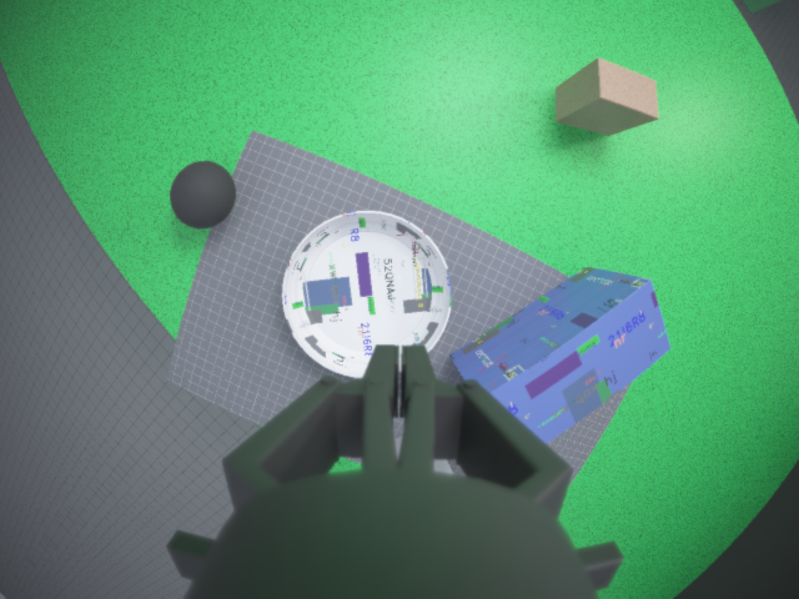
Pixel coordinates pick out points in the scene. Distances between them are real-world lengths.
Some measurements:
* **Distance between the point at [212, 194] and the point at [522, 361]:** 10.2 inches
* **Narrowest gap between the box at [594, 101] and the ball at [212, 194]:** 11.5 inches
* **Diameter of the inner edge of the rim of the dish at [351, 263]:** 5.2 inches
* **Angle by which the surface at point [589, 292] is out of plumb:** 0 deg
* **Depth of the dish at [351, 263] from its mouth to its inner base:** 0.9 inches
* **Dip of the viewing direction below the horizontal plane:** 79 deg
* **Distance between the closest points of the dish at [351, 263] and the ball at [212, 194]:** 2.6 inches
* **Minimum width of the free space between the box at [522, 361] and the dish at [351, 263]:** 1.0 inches
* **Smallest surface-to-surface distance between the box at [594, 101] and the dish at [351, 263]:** 6.8 inches
